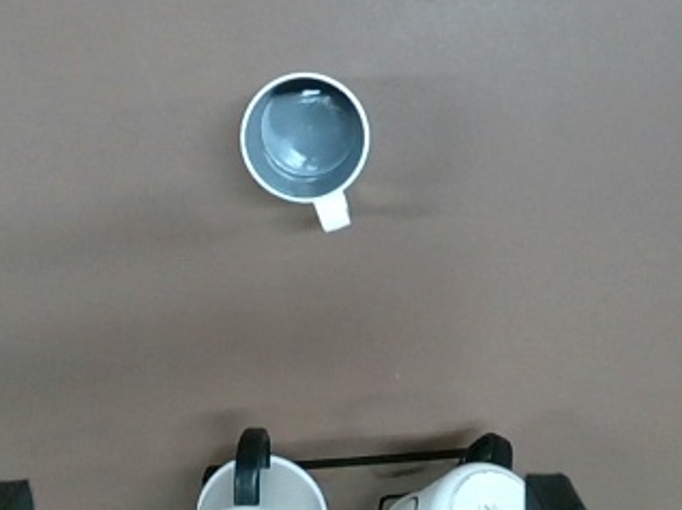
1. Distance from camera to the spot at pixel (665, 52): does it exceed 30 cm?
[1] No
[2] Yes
2
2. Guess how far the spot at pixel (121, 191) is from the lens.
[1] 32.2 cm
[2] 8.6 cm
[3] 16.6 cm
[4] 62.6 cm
4
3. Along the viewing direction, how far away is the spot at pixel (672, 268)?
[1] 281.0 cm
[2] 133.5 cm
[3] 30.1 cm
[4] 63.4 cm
4
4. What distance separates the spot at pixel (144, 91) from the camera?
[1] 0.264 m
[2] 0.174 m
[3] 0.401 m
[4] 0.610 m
4
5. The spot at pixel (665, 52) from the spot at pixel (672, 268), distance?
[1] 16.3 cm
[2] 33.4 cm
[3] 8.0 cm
1
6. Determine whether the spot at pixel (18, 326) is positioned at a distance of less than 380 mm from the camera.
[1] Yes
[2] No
2
